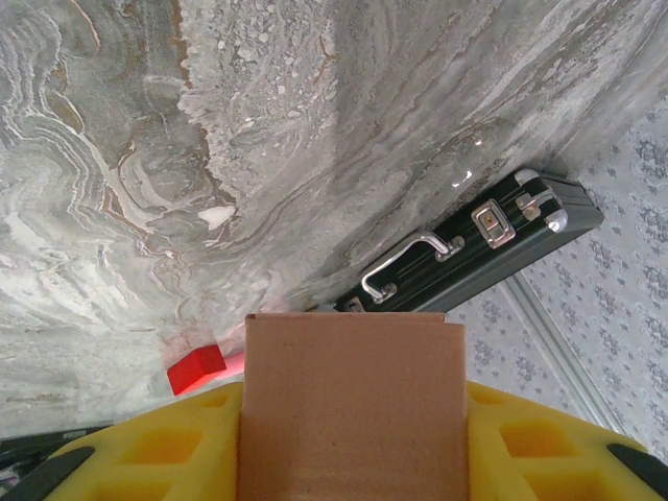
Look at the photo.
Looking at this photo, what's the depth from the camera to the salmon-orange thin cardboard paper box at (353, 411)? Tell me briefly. 73 millimetres.
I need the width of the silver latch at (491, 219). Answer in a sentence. My estimate is 26 millimetres.
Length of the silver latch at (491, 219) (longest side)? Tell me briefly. About 40 millimetres.
